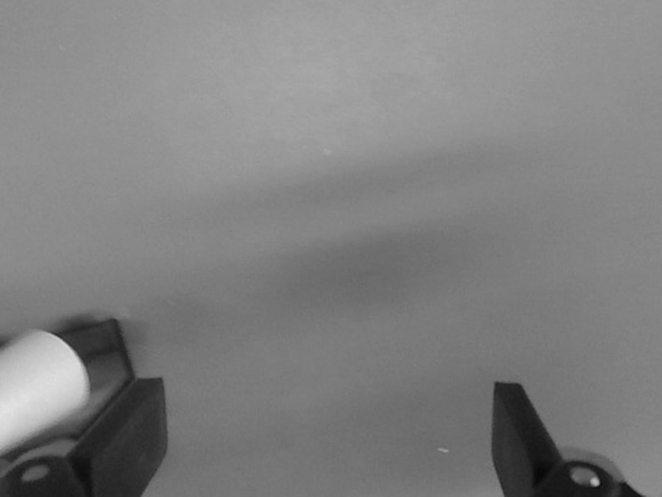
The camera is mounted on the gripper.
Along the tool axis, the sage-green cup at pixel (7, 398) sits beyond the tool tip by 219 mm.
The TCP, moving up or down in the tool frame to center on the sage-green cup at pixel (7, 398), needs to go 114 mm down.
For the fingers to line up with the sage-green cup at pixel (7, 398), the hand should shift 246 mm to the left.
